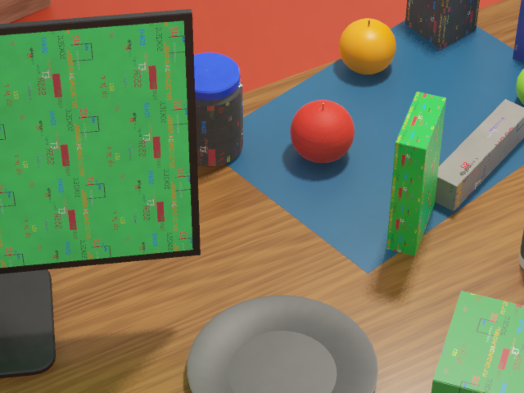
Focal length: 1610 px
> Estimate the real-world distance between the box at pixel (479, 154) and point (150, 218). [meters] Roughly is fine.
0.5 m
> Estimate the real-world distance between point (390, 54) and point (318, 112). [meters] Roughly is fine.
0.2 m
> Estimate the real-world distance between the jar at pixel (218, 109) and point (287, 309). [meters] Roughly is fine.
0.3 m
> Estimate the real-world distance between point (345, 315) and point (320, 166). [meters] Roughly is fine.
0.3 m
